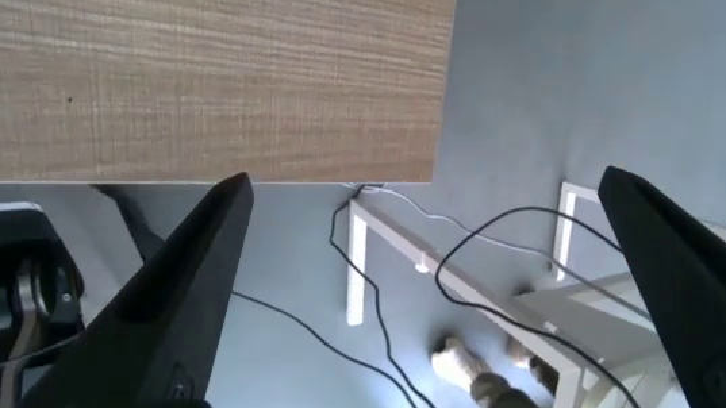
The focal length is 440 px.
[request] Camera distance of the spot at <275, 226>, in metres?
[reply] It's about 1.007 metres away.
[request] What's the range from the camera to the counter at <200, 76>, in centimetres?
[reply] Looks like 23.3 centimetres.
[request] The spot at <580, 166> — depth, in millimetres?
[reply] Roughly 1391 millimetres from the viewpoint.
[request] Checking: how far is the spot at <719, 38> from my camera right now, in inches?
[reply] Estimated at 59.3 inches.
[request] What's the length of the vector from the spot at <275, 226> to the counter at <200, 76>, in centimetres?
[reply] 79.0 centimetres or so.
